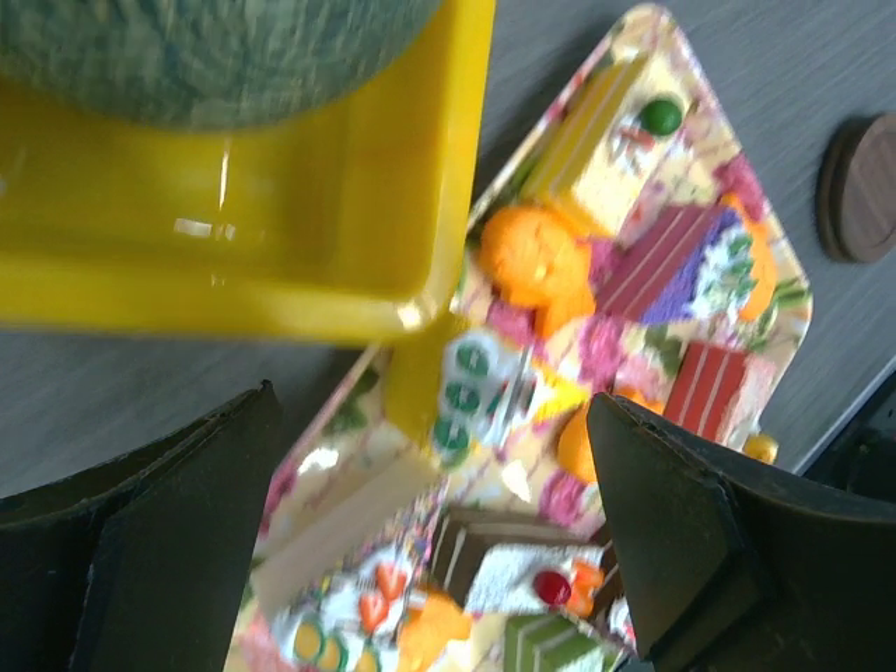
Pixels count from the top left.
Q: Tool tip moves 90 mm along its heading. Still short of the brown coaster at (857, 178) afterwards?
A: Yep
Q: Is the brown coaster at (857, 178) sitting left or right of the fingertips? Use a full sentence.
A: To reach the brown coaster at (857, 178), the hand has to go right.
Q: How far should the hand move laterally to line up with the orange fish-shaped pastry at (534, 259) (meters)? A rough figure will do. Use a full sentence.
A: The side offset from the fingertips to the orange fish-shaped pastry at (534, 259) works out to 0.03 m right.
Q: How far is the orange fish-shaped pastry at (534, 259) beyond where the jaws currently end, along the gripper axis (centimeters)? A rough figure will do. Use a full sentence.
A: Along where the gripper points, the separation between its tips and the orange fish-shaped pastry at (534, 259) is 7 cm.
